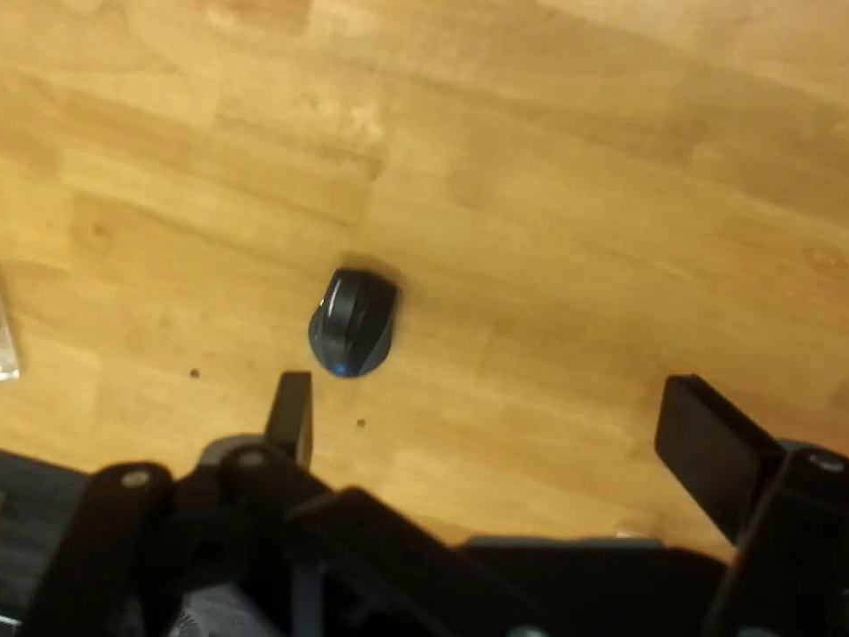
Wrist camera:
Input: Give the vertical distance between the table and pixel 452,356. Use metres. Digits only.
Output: 0.000
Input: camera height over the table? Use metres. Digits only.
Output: 0.500
